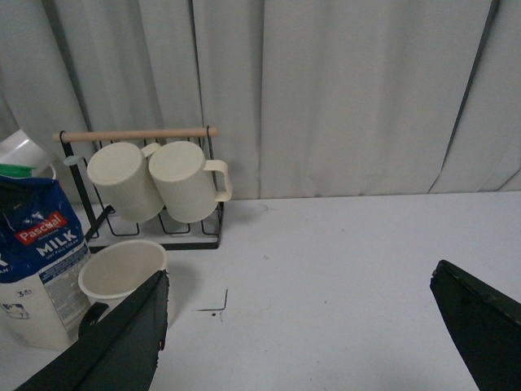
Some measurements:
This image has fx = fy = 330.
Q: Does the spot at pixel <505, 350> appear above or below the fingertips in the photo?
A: below
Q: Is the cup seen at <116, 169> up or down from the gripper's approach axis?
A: down
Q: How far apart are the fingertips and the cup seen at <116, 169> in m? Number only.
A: 0.373
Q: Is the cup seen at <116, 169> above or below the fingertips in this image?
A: above
